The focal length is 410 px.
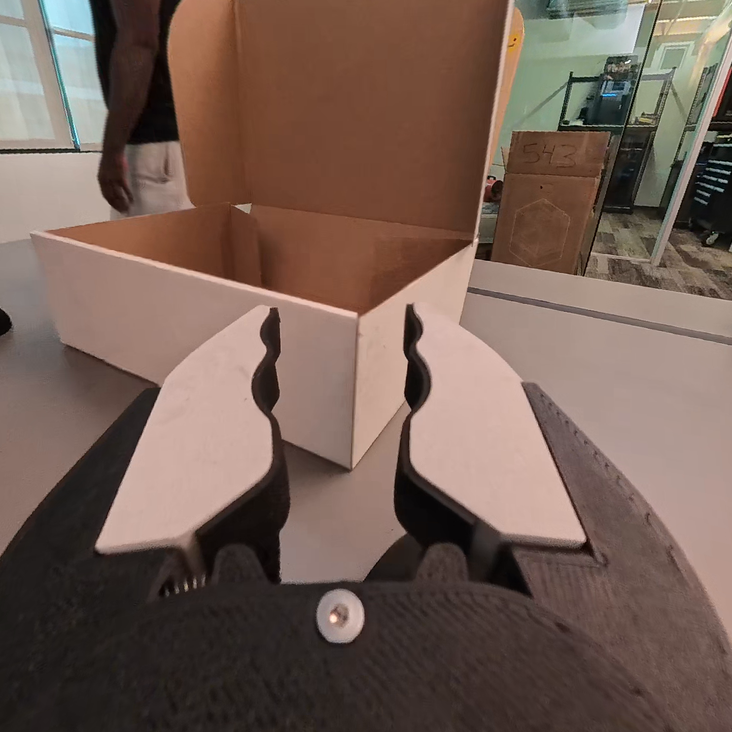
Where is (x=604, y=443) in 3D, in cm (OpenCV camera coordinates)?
(16.3, 5.2, 29.8)

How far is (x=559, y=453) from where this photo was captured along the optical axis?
7.9cm

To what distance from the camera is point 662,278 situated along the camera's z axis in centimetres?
313.0

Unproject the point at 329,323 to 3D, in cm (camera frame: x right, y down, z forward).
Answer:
(-2.0, -2.3, 21.1)

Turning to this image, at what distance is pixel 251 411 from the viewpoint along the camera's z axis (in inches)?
3.38

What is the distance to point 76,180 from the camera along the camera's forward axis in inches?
102.43

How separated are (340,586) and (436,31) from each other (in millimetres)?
442

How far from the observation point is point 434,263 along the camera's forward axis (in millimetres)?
398

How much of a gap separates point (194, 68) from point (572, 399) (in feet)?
1.598

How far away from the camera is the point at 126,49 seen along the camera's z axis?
3.144 ft

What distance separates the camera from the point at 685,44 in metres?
4.259

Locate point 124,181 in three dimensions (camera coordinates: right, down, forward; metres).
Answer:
(-0.747, -0.568, 1.172)

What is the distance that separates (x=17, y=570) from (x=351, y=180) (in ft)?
1.487

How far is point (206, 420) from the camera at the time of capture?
83 millimetres

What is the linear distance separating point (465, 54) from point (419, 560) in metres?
0.397

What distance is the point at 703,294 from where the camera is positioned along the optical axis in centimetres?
286.2
